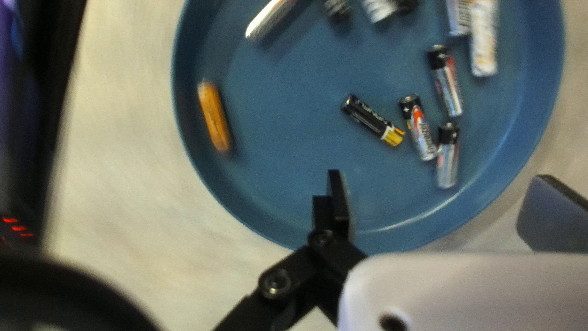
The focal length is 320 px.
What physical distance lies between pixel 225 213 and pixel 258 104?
0.102 metres

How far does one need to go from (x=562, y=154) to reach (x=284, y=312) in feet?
0.900

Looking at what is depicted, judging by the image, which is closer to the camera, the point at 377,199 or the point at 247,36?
the point at 247,36

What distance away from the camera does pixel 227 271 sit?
305mm

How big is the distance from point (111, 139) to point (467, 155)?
0.277m

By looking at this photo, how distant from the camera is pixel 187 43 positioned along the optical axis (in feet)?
0.673

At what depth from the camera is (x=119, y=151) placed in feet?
0.843

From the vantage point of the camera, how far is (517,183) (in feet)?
0.867

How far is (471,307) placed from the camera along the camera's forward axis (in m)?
0.065

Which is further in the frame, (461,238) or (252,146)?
(461,238)

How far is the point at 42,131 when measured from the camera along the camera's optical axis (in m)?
0.252

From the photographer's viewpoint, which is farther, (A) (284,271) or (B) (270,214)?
(B) (270,214)

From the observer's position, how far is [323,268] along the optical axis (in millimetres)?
96

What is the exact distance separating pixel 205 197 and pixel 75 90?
0.124m

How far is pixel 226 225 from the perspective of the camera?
0.933ft

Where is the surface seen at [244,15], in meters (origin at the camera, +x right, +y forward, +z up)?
(-0.030, 0.212, 0.096)

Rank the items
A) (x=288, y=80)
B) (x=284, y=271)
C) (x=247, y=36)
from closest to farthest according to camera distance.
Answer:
(x=284, y=271) < (x=247, y=36) < (x=288, y=80)

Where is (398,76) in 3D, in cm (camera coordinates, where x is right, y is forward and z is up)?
(7.6, 22.7, 6.0)

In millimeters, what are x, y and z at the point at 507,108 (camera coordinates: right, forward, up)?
(157, 234, 39)

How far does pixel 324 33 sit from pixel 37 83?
0.207m

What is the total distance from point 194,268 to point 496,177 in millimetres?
268

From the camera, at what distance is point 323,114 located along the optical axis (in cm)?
24.0

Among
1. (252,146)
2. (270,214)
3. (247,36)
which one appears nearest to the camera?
(247,36)
